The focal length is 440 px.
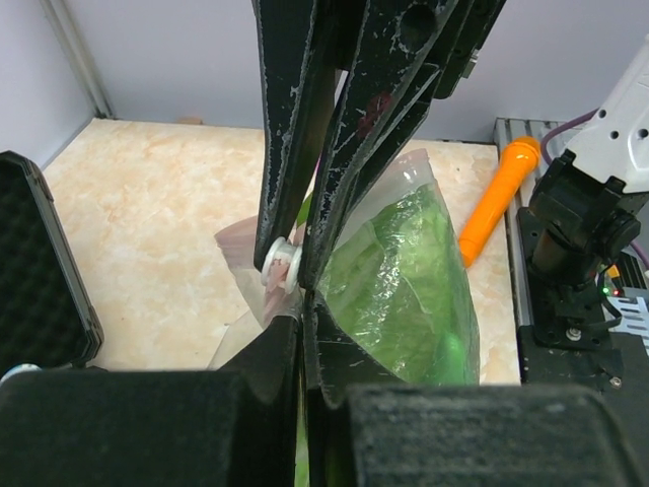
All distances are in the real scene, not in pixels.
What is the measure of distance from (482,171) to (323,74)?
22.80 inches

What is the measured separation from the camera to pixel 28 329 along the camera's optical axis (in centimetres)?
39.8

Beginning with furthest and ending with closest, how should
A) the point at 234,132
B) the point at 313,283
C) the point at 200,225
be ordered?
1. the point at 234,132
2. the point at 200,225
3. the point at 313,283

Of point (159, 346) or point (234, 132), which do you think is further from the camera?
point (234, 132)

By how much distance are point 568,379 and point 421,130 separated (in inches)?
18.73

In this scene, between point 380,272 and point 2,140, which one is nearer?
point 380,272

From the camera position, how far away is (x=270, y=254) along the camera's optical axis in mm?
128

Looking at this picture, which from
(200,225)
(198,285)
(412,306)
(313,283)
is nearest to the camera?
(313,283)

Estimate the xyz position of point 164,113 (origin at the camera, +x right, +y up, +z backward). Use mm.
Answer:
(-314, 256, -844)

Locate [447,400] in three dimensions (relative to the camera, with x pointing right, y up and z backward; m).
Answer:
(0.009, -0.012, -0.034)

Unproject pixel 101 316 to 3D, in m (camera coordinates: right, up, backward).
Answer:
(-0.257, -0.084, -0.492)

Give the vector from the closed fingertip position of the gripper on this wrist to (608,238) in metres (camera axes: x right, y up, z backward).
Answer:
(0.254, 0.023, -0.241)

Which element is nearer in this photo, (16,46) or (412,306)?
(412,306)

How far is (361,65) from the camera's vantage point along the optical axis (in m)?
0.100

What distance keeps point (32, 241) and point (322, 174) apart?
0.405 metres

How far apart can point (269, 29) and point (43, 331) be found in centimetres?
41.5

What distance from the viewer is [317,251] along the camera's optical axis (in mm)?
126

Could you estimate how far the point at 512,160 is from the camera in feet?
1.928

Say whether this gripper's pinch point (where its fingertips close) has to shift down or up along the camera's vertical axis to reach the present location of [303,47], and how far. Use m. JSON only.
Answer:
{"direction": "up", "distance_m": 0.065}

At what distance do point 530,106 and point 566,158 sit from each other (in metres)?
0.350

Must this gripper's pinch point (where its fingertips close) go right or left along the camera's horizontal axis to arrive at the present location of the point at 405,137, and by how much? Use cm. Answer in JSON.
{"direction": "right", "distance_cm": 3.5}

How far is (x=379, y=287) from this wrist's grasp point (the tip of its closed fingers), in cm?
2.8

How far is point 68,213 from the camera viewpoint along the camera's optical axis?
2.026ft

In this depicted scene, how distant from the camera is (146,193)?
0.638 meters

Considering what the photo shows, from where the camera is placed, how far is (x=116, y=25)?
0.722 metres

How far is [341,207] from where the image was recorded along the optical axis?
0.122 m

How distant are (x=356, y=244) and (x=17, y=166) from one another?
0.384m
